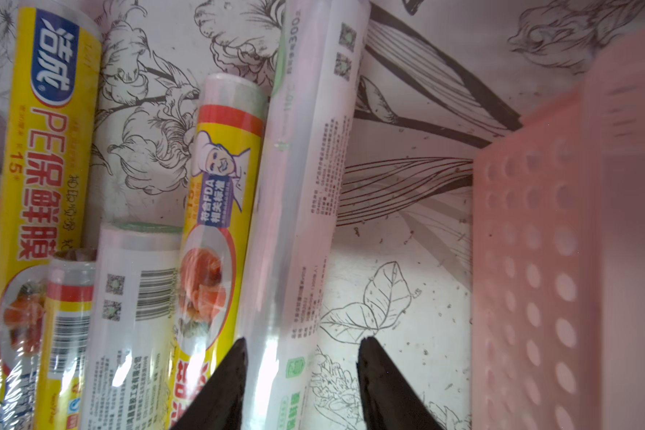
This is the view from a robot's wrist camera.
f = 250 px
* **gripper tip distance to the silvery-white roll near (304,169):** 0.076 m.
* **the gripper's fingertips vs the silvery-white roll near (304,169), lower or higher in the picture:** Lower.
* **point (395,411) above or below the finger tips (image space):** Below.
